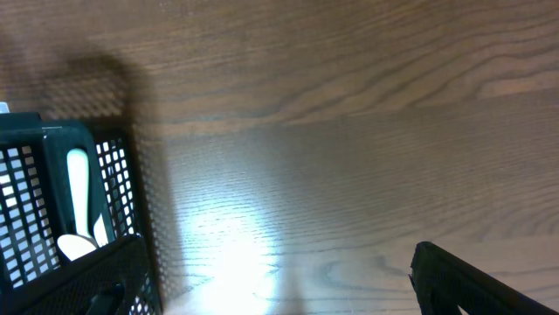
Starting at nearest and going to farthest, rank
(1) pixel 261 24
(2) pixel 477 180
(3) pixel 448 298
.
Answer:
(3) pixel 448 298
(1) pixel 261 24
(2) pixel 477 180

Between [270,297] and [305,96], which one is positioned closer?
[305,96]

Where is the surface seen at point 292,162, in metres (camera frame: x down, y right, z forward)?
(0.007, 0.018, 0.336)

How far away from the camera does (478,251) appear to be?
0.359m

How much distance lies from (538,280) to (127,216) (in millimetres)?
517

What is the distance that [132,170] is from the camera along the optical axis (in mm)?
334

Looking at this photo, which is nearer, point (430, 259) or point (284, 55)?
point (430, 259)

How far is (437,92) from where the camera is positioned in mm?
318

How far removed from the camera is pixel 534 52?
309 mm

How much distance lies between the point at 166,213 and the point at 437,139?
0.337 meters

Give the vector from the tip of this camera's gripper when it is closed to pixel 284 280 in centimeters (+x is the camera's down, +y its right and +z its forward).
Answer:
(12.7, 1.0, 27.4)

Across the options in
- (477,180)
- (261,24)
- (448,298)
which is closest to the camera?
(448,298)

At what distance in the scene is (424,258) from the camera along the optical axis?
86 millimetres

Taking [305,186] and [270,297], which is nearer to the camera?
[305,186]

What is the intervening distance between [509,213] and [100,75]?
51.5 centimetres

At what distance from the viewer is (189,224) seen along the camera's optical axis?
13.91 inches

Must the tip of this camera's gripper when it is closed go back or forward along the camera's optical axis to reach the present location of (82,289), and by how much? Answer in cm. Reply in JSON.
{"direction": "back", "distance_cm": 2.7}

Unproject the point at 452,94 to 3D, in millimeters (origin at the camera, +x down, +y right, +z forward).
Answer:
(-70, 199, 319)

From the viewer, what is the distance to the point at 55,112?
32.5cm

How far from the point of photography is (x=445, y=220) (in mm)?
351

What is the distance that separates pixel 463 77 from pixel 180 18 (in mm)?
319

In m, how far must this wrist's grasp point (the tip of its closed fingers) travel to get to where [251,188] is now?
0.250

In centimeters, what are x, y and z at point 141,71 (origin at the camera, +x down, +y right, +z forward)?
(-9.5, -15.1, 31.5)

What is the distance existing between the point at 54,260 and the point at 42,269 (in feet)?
0.054

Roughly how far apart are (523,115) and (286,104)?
0.896 ft

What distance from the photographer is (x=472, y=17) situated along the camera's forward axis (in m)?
0.302

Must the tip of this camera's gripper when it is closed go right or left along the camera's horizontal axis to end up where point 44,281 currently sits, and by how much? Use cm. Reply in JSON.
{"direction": "left", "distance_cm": 5.3}
